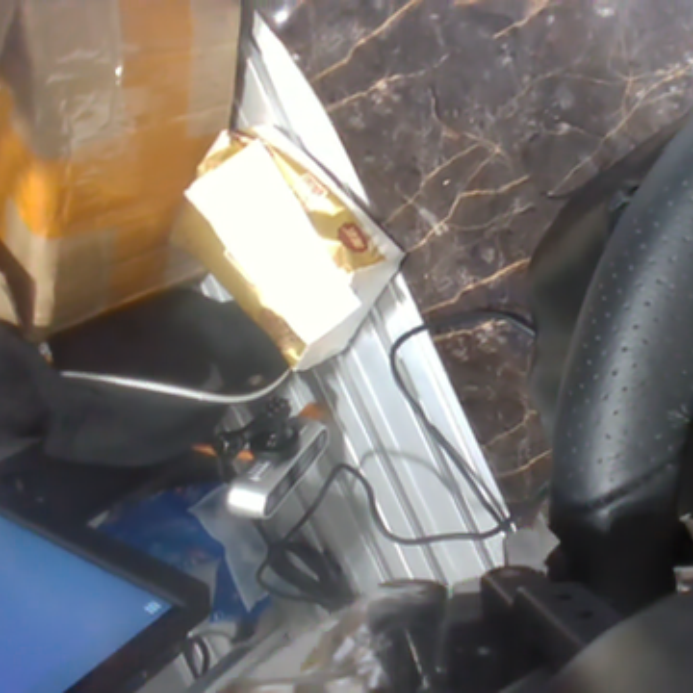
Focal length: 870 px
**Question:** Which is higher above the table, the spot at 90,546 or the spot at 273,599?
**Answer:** the spot at 90,546

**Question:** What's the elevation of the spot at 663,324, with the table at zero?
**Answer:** 9.6 in

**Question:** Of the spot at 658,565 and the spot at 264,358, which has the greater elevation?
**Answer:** the spot at 658,565

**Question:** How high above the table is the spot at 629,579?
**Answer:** 10.7 in

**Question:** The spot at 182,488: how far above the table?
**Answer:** 2.7 in

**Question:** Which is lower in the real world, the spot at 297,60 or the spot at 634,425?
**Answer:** the spot at 297,60

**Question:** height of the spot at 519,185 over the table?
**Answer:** 0.0 in

